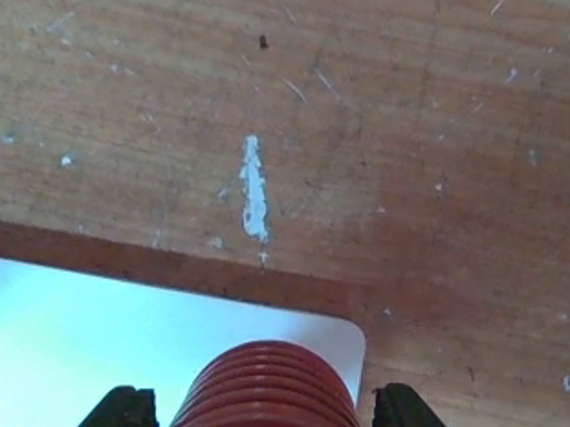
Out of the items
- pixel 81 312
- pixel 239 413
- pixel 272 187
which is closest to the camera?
pixel 239 413

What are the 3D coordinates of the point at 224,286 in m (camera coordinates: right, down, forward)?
(-0.015, 0.018, 0.182)

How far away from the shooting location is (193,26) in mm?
189

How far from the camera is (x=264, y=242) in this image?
0.602 feet

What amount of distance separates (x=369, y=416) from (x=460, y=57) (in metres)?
0.096

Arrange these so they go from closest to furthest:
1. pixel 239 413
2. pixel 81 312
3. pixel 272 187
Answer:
pixel 239 413, pixel 81 312, pixel 272 187

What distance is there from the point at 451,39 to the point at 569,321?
0.079m

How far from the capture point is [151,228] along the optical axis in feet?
0.601

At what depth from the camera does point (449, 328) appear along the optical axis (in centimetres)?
18.3

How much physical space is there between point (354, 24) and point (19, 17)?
91 millimetres

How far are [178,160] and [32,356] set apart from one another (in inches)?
2.36

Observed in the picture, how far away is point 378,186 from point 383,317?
0.110 feet

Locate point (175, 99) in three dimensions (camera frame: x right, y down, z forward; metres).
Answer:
(-0.029, -0.030, 0.187)

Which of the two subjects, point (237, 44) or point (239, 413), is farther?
point (237, 44)

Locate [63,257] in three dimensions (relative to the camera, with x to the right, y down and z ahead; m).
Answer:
(-0.057, 0.011, 0.182)

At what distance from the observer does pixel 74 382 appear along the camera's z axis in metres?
0.163

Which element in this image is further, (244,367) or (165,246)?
(165,246)

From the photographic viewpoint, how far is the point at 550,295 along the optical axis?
184 millimetres

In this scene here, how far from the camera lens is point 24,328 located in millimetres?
164

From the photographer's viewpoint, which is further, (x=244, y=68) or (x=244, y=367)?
(x=244, y=68)

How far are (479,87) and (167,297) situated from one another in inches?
3.85

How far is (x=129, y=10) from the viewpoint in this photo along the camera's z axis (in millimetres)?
189

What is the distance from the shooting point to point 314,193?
0.608 ft
